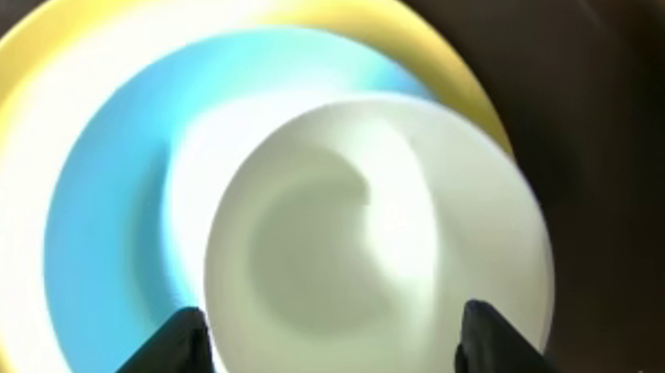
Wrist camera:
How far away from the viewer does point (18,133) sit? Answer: Along the camera's viewing axis, point (18,133) is 228 mm out.
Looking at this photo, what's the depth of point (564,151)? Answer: Point (564,151) sits 255 mm from the camera.
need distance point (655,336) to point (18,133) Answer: From point (655,336) to point (18,133) it is 224 mm.
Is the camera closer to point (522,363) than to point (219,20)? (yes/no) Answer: Yes
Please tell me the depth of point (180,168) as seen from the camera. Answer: The camera sees point (180,168) at a depth of 234 mm.
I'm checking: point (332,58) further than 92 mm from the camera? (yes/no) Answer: Yes
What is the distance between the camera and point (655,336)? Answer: Point (655,336) has a depth from the camera of 254 mm.
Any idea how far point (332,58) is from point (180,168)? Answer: The vector from point (332,58) to point (180,168) has a length of 64 mm.
